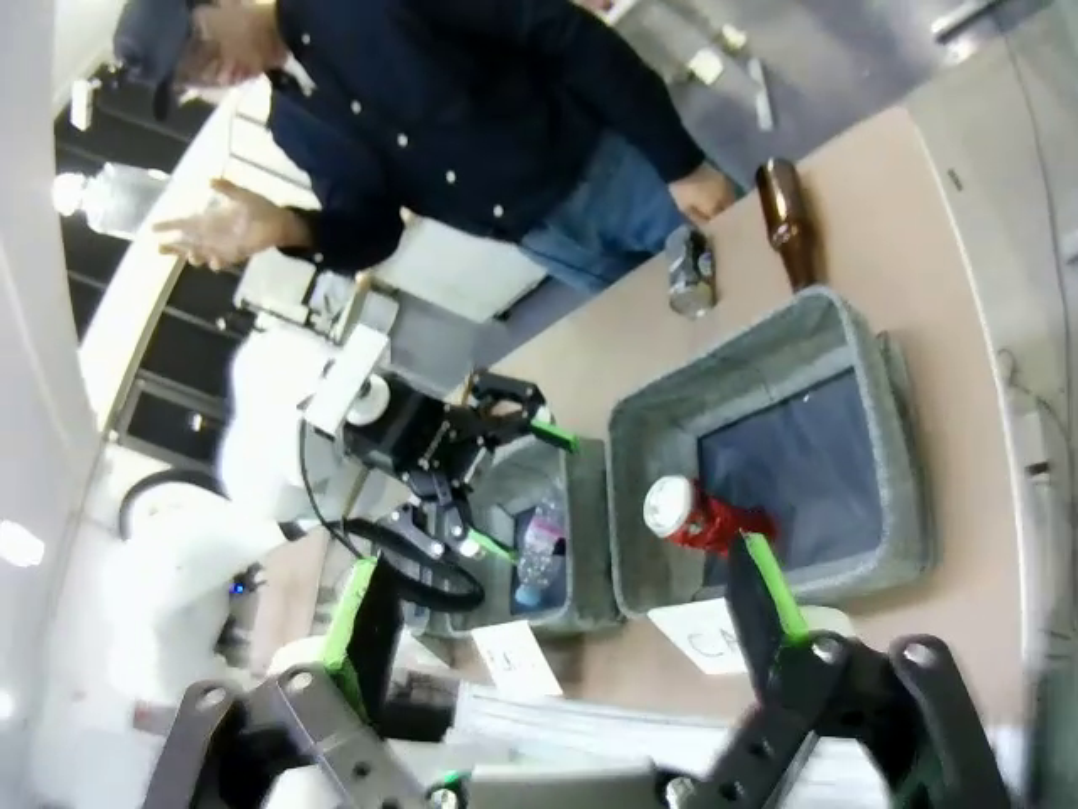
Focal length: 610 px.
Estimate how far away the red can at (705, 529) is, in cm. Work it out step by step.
Actual span: about 4.3 cm
Endpoints: (698, 548), (717, 499)
Span in pixels = sqrt((717 - 698)^2 + (548 - 499)^2) = 53 px
Depth = focal length * actual span / span in pixels = 610 * 4.3 / 53 = 49.5 cm
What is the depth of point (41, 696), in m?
3.666
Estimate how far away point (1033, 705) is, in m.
0.283
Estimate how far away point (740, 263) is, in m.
0.692
